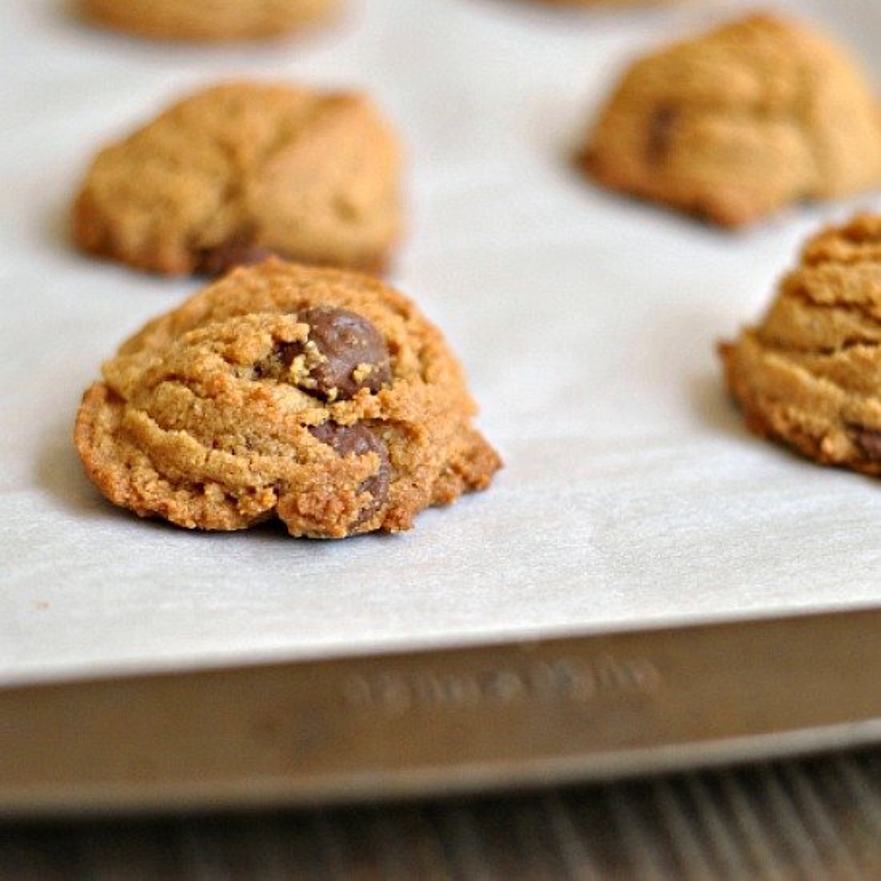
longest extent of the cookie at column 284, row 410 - 50 mm
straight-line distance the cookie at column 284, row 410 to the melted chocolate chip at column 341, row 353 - 11 mm
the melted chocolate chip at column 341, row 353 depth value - 246 mm
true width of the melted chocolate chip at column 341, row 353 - 11 mm
